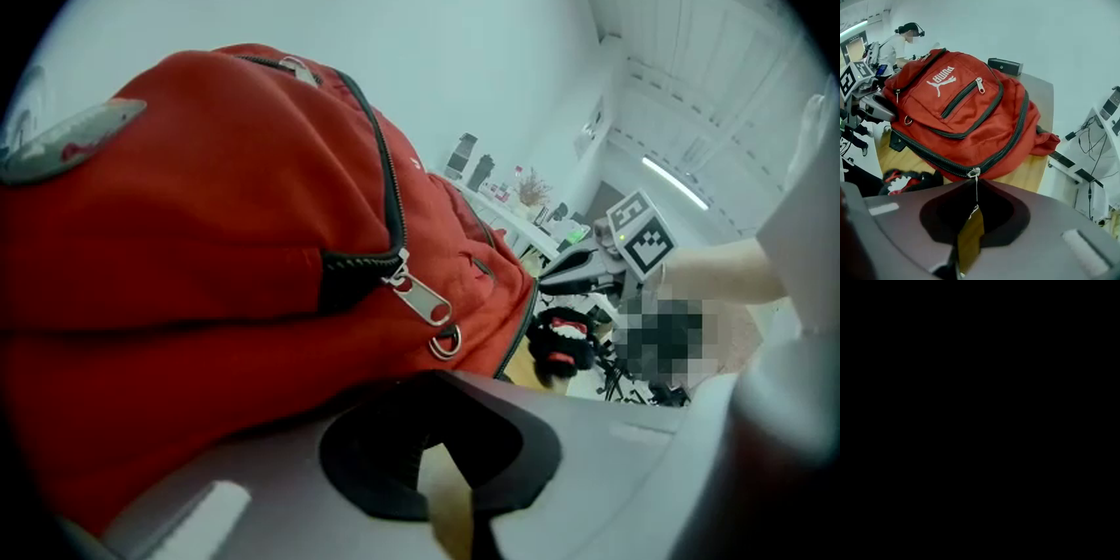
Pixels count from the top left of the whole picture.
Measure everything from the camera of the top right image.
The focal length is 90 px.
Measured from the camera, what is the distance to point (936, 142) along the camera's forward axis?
163 mm

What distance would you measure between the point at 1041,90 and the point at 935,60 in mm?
501

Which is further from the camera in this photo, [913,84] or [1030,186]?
[913,84]

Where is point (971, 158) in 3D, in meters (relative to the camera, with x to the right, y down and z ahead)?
(-0.013, 0.030, 0.143)

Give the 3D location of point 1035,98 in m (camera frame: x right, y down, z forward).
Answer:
(0.233, -0.175, 0.324)

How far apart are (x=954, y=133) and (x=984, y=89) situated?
130mm

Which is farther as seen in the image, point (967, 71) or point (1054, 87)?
point (1054, 87)

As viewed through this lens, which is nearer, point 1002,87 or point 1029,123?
point 1029,123

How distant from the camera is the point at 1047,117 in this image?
25.1 centimetres

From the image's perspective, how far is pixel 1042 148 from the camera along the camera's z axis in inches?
6.10

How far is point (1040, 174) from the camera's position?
142 mm

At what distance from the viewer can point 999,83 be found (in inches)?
8.17

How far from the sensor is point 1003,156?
13.7 centimetres

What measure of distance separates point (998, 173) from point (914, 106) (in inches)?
8.27

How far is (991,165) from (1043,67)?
81.3cm

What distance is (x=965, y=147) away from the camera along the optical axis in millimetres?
151

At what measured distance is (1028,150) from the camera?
0.144m

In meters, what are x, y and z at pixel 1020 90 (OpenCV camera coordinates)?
(0.095, -0.114, 0.180)

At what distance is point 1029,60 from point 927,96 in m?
0.792

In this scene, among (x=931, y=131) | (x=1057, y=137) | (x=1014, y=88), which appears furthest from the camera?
(x=1014, y=88)

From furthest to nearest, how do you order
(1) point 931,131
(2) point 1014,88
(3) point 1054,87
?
(3) point 1054,87
(2) point 1014,88
(1) point 931,131

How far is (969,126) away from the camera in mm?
181

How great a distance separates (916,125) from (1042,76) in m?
0.850
